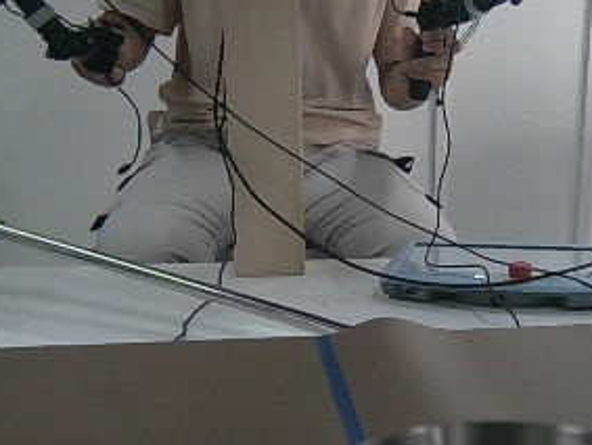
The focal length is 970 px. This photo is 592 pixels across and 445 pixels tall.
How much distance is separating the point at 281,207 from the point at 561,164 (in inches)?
63.13

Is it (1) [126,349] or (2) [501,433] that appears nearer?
(2) [501,433]

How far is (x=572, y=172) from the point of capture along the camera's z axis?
106.54 inches

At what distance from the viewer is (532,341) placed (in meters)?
0.683

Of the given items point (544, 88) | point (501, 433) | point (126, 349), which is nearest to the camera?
point (501, 433)

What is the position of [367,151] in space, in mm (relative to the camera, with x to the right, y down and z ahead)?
(125, -124, 1722)

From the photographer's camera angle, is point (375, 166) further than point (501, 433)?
Yes

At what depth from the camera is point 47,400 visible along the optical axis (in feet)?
1.955

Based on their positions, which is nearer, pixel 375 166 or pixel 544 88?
pixel 375 166

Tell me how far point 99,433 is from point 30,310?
653 millimetres

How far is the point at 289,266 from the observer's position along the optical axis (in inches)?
51.52

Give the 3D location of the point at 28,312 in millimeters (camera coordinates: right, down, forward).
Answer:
(-303, 105, 1156)

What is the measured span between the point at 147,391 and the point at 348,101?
1.244 metres

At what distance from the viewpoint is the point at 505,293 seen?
3.728 ft

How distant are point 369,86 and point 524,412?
4.390 feet

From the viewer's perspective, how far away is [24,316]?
1145 millimetres

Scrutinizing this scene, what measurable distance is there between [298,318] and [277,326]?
54mm

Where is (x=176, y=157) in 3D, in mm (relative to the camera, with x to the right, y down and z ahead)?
(-191, -103, 1642)

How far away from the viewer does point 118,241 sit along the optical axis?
1472 mm

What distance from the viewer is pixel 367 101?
1810 mm

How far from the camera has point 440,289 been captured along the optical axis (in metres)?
1.159

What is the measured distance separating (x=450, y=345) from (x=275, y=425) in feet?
0.592

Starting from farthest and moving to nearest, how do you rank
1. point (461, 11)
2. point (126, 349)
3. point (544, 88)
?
point (544, 88), point (461, 11), point (126, 349)
